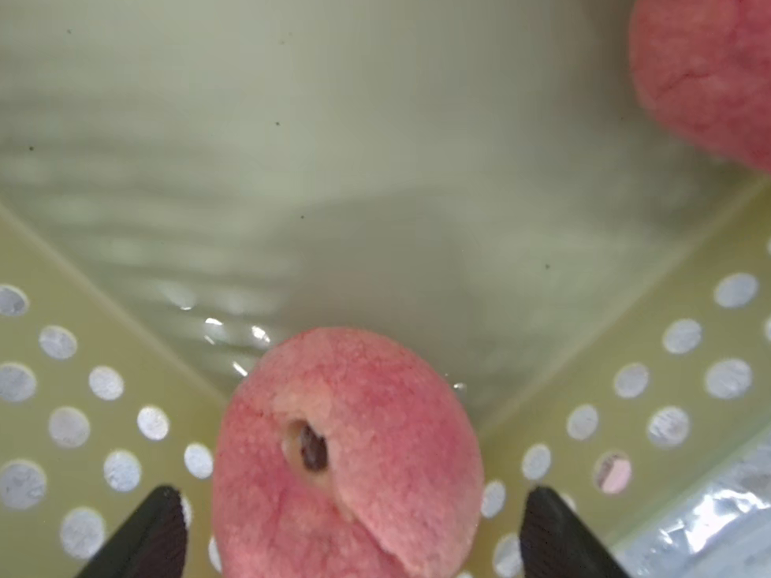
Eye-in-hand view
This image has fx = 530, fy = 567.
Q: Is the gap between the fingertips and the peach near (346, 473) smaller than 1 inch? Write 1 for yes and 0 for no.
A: 1
